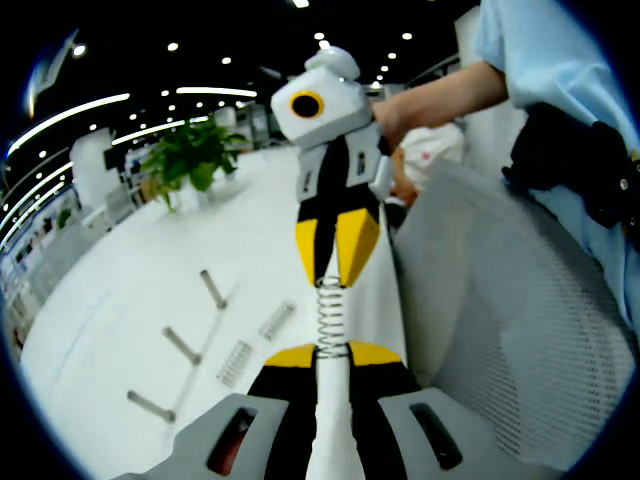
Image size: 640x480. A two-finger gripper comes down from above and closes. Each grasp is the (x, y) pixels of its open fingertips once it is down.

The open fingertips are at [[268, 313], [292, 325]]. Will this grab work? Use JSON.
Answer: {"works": true}

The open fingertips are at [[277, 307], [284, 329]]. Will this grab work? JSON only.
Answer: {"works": false, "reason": "slips"}

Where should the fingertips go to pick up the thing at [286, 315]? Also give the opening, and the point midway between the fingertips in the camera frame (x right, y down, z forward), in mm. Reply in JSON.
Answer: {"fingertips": [[268, 314], [291, 326]], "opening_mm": 34, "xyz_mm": [-53, 84, 224]}

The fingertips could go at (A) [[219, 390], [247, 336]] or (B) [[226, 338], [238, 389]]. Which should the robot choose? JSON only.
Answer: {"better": "A", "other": "slips"}

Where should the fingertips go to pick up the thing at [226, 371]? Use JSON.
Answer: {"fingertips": [[217, 388], [246, 336]]}

